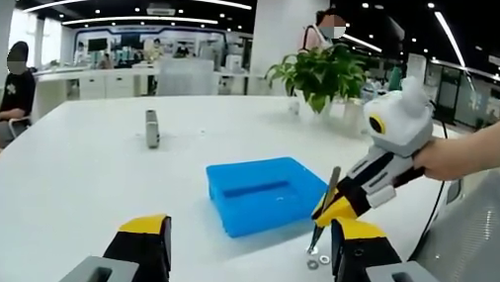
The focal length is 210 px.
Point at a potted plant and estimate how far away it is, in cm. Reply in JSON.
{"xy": [320, 72], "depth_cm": 69.6}
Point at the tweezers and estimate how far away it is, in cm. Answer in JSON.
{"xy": [332, 185], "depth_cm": 22.1}
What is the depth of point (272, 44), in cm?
316.6
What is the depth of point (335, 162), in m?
0.504
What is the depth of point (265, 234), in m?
0.261
